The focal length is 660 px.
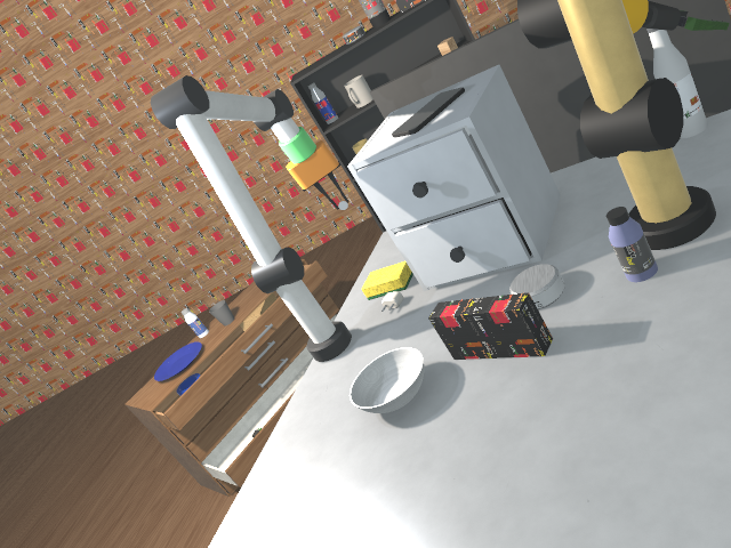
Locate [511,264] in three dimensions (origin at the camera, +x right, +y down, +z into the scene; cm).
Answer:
(26.2, -1.7, 118.2)

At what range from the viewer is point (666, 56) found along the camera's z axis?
118.4 cm

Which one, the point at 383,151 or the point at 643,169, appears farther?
the point at 383,151

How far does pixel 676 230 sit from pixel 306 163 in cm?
83.9

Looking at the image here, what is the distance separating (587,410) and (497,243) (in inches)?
16.36

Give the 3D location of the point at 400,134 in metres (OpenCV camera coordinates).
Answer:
(0.062, -0.247, 1.169)

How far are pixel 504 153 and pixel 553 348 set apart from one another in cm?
37.0

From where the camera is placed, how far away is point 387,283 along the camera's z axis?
136.5 cm

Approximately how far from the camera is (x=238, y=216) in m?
1.195

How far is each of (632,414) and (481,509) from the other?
21.2 cm

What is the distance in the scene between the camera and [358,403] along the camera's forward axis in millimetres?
1051

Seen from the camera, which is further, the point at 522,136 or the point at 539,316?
the point at 522,136

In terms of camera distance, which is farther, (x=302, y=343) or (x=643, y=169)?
(x=302, y=343)

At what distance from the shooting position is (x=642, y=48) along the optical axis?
1.556 m

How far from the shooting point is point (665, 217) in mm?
995

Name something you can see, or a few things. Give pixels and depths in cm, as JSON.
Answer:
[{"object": "sponge", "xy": [387, 280], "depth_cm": 136.4}, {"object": "bottle", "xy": [682, 79], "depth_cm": 119.3}, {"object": "can", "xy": [539, 284], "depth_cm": 104.3}, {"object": "box", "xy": [491, 328], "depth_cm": 96.9}]

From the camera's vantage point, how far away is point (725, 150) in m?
1.139

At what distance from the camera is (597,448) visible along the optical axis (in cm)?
76.4
